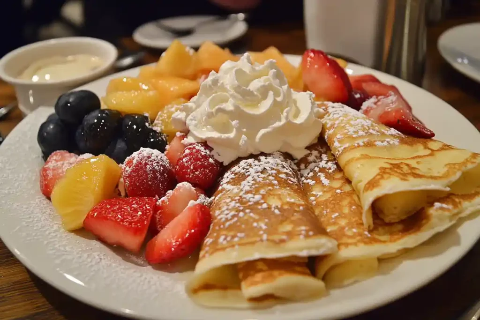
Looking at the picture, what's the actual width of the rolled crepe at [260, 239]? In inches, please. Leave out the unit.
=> 2.8
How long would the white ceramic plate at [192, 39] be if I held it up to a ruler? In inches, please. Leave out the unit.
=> 5.6
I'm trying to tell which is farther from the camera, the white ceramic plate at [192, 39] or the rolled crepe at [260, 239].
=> white ceramic plate
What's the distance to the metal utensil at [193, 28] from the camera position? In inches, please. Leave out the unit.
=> 31.9
